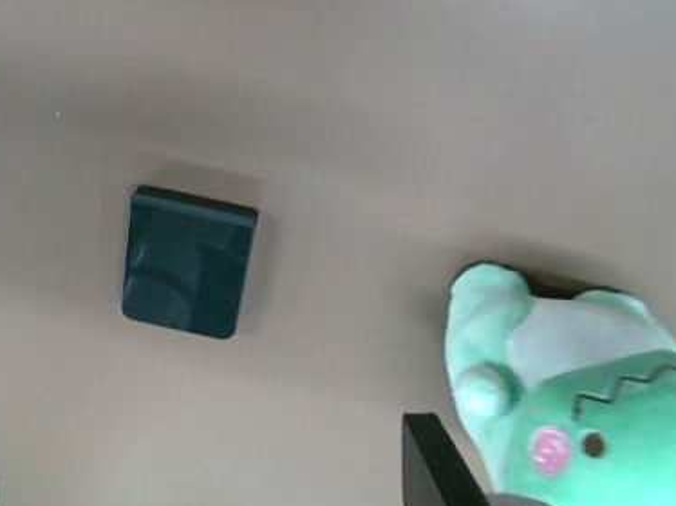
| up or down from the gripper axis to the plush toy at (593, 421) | down |
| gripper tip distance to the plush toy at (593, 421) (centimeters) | 16 |
